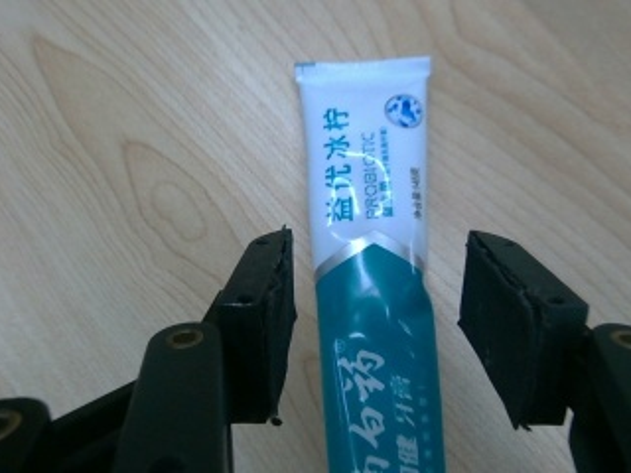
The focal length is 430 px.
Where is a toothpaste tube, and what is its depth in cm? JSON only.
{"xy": [365, 97], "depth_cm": 13.9}
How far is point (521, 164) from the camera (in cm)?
14.9
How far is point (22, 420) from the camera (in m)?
0.05
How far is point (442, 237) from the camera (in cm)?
14.5
